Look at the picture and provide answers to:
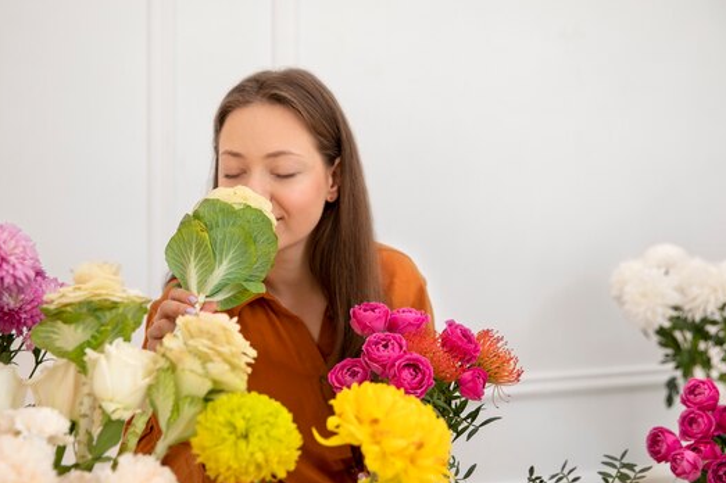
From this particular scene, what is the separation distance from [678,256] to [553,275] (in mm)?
292

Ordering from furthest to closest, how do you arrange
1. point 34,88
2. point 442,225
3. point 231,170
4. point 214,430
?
point 442,225
point 34,88
point 231,170
point 214,430

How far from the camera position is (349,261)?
140 cm

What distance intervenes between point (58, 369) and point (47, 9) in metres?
1.30

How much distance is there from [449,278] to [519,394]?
336mm

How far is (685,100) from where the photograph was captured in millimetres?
2343

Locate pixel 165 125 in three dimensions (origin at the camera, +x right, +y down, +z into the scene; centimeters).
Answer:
(-39, -23, 179)

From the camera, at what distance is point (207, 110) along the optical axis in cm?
182

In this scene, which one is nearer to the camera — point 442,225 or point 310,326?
point 310,326

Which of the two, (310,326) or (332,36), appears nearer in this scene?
(310,326)

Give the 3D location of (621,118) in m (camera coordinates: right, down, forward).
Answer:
(0.64, -0.30, 2.26)

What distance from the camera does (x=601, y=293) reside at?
2258 mm

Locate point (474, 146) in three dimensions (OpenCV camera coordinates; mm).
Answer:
(252, -215, 2071)

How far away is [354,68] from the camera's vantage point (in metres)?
1.93

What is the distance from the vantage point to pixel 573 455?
225 centimetres

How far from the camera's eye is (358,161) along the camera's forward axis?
1.42m

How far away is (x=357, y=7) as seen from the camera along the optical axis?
1.93m

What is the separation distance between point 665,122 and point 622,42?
240 millimetres

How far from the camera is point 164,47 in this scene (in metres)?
1.78

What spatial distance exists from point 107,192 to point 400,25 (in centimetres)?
72

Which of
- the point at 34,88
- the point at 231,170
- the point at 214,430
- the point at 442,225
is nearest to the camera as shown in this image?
the point at 214,430

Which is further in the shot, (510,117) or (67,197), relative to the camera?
(510,117)

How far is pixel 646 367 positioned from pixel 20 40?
5.37ft
